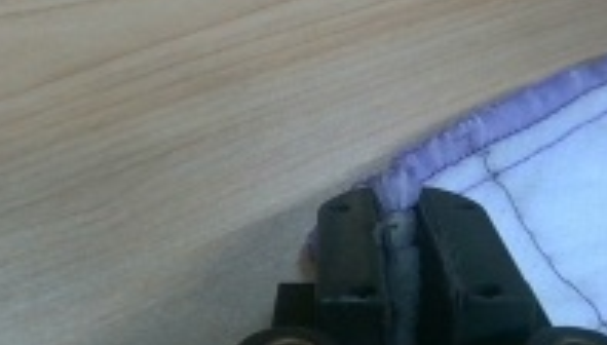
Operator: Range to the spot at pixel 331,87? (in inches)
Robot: 5.2 inches
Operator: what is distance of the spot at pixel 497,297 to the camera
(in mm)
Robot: 73 millimetres
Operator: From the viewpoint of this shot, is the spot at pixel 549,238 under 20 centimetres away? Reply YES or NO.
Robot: YES
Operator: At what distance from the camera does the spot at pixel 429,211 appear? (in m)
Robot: 0.094 metres
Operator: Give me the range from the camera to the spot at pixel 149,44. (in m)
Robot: 0.128 metres
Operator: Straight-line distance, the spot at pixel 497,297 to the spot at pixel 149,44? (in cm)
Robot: 8.3 centimetres
